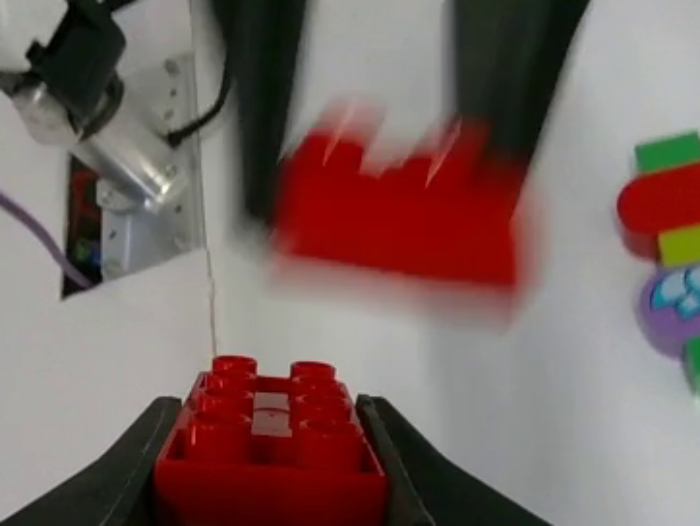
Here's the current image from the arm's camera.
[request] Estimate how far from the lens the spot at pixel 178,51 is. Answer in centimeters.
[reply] 65.8
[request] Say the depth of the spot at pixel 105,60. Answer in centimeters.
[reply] 49.6
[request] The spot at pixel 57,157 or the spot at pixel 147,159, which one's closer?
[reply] spot at pixel 147,159
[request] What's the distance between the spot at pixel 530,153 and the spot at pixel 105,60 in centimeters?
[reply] 43.3
